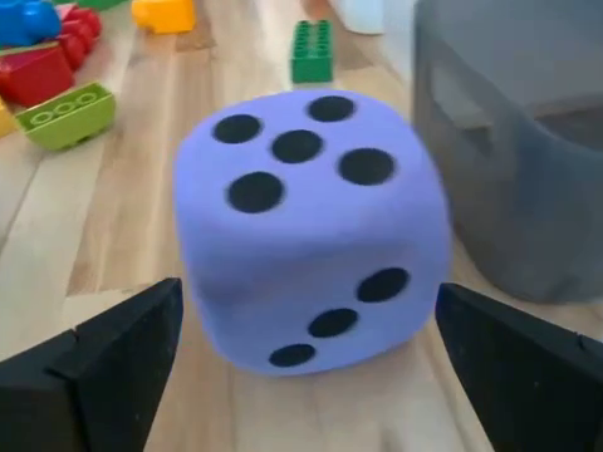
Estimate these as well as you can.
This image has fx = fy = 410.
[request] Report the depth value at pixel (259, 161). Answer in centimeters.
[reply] 12.2
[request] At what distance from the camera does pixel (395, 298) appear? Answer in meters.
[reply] 0.129
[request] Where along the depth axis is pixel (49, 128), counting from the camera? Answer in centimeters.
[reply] 25.6
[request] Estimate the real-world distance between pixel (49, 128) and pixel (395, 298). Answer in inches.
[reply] 9.7
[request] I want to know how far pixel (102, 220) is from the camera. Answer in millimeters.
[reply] 223
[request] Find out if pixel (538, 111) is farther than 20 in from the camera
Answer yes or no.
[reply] no
